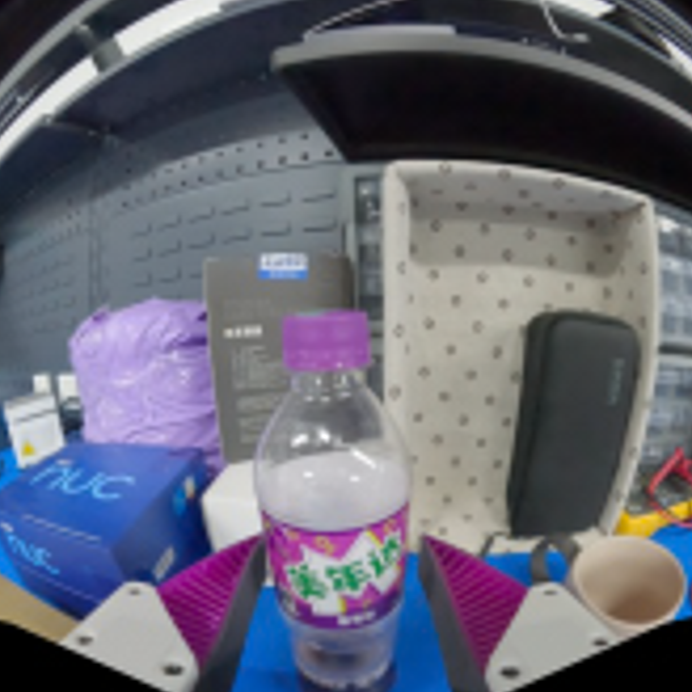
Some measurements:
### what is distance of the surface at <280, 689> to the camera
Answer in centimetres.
16.2 cm

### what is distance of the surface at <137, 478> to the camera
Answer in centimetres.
26.7 cm

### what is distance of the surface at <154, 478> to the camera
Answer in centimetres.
26.9 cm

